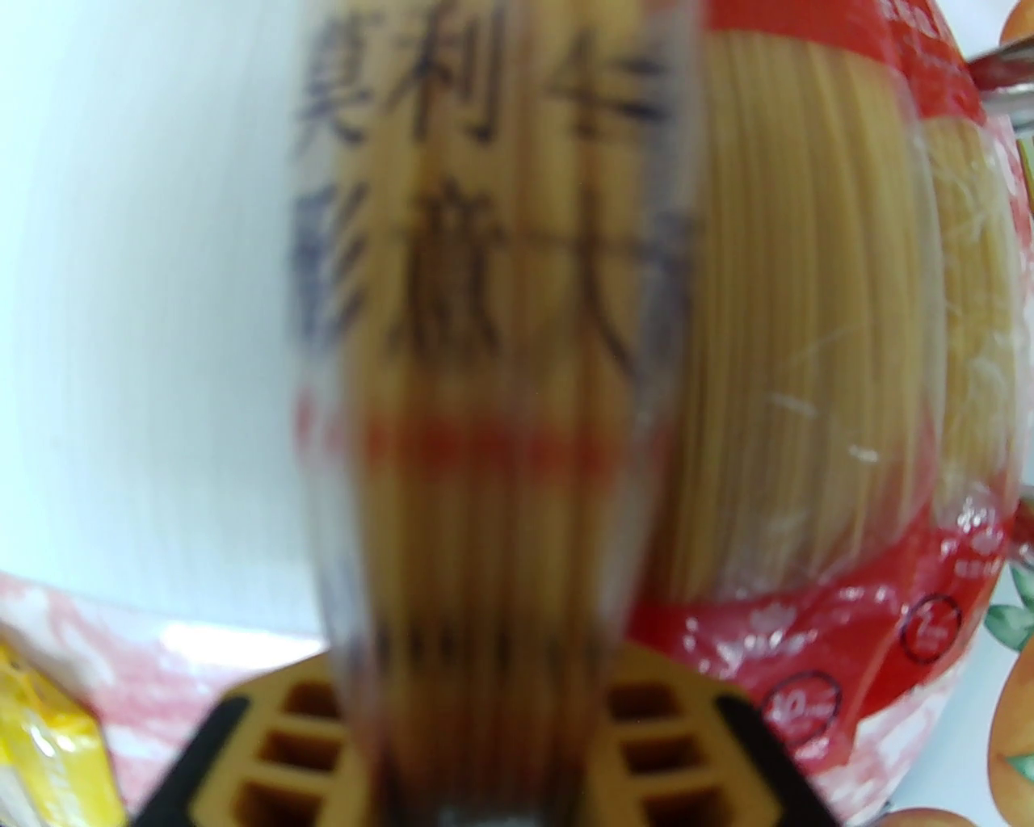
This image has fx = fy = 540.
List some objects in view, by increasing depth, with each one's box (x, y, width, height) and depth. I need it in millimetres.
white board: [0, 0, 317, 632]; 101 mm
pink marbled board: [0, 574, 961, 250]; 172 mm

